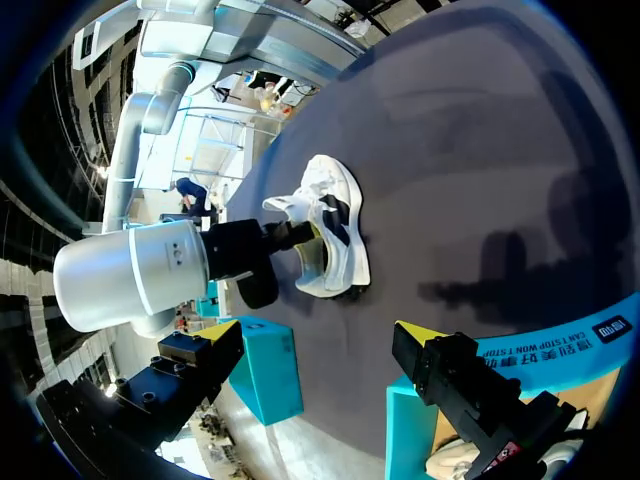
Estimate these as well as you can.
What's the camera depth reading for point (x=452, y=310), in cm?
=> about 24.4 centimeters
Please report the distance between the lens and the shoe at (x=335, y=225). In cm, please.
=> about 35.2 centimeters
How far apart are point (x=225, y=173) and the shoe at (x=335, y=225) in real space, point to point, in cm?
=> about 423.6 centimeters
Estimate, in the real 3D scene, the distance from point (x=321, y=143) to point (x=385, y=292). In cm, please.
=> about 38.1 centimeters
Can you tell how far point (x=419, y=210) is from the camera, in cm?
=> about 29.5 centimeters
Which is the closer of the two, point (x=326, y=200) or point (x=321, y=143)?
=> point (x=326, y=200)
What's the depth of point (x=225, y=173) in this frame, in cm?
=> about 384.8 centimeters
